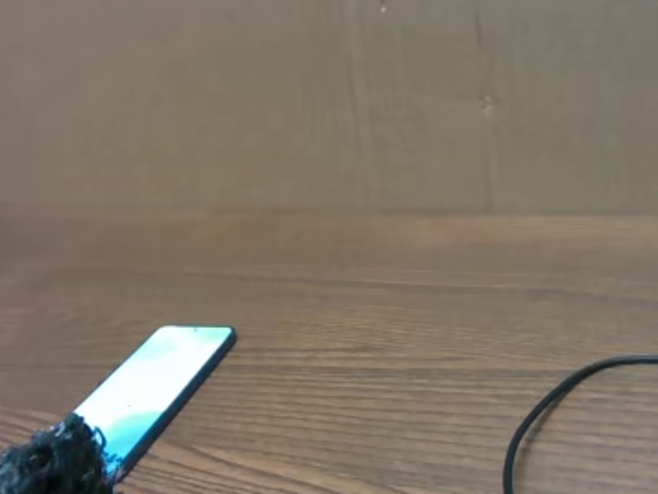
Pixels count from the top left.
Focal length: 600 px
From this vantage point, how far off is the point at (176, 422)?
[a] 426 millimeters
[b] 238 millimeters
[a]
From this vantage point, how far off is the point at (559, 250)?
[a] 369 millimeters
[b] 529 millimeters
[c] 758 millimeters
[b]
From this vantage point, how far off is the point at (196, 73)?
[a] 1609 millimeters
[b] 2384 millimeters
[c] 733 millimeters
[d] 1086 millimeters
[c]
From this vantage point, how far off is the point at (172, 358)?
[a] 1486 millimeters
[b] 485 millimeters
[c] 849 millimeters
[b]
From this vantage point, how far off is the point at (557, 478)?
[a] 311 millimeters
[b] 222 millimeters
[a]
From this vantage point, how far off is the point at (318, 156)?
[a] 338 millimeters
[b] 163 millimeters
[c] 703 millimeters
[c]
